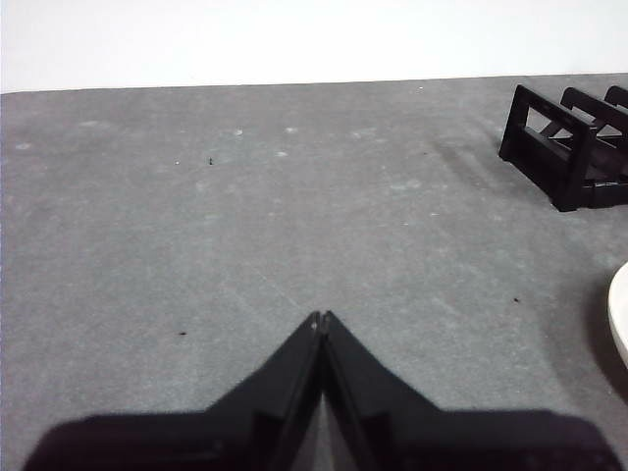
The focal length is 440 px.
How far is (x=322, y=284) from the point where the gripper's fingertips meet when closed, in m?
0.19

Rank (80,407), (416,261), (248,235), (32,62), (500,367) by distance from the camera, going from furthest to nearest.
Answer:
(32,62) → (248,235) → (416,261) → (500,367) → (80,407)

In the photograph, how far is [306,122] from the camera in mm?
581

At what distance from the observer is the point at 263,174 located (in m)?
0.46

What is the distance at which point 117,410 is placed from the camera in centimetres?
23.5

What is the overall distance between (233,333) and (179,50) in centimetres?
54.6

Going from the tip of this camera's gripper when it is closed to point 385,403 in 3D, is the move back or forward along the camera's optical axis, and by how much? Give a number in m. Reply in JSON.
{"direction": "back", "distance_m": 0.053}

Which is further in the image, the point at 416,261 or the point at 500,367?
the point at 416,261

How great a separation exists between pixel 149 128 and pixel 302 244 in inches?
12.35

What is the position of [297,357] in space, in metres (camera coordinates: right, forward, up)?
(-0.005, 0.099, -0.027)

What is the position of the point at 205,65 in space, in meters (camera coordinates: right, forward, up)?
(-0.179, 0.693, 0.265)

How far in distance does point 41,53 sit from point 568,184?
708 mm

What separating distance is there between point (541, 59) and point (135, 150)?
2.225 feet

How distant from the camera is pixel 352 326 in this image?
28.6 centimetres

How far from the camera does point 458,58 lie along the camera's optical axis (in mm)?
748

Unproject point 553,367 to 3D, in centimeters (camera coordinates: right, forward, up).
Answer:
(13.5, 26.1, -7.6)

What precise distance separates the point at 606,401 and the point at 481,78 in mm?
632

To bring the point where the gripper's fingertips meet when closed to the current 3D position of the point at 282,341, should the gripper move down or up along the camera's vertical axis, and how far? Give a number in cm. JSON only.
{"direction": "down", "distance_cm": 3.8}

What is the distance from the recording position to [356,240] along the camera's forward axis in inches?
14.28

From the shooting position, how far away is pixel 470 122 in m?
0.58

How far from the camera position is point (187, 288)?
31.2 centimetres

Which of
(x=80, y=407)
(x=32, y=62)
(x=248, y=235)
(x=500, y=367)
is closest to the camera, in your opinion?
(x=80, y=407)

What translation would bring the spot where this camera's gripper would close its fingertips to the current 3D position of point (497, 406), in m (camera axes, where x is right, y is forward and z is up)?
(0.094, 0.107, -0.064)

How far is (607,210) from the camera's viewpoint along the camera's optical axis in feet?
1.33

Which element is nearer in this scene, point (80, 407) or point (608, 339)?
point (80, 407)

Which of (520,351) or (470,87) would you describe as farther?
(470,87)

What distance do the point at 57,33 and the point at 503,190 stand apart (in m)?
0.64
